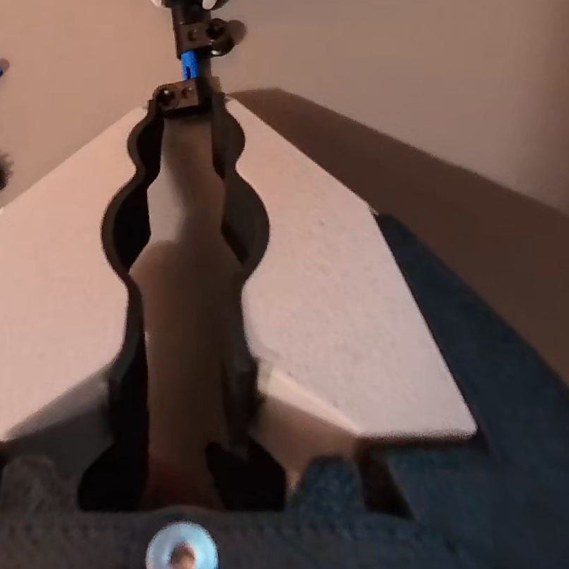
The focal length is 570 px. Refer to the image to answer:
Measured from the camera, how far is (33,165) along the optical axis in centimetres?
14.8

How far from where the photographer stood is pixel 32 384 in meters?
0.068

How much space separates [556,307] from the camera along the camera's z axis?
144 millimetres

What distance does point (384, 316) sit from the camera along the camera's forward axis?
83 mm

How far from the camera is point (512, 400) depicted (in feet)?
0.251

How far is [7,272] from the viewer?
79 millimetres

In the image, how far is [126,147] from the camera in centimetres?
10.5
